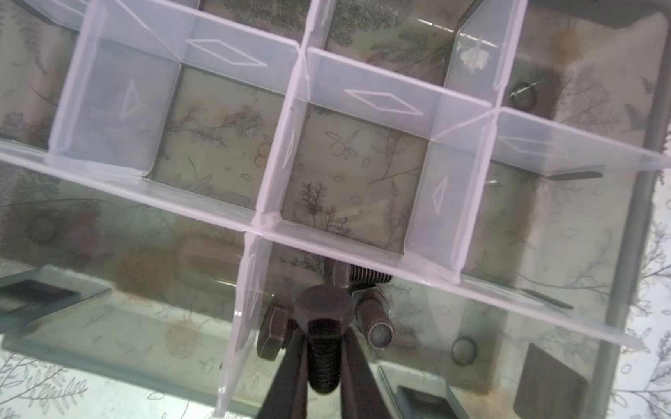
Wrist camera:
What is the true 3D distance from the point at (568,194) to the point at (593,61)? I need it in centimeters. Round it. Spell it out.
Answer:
Eight centimetres.
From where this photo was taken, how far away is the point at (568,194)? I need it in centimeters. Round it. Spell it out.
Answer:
Sixteen centimetres.
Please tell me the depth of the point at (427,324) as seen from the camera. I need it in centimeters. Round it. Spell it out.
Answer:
Sixteen centimetres.
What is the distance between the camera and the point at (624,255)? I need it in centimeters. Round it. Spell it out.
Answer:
Eleven centimetres.
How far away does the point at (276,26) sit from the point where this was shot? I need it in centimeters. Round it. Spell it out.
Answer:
Fourteen centimetres.
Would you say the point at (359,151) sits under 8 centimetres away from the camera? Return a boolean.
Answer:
False
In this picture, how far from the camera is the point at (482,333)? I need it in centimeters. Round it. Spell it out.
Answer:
Sixteen centimetres.
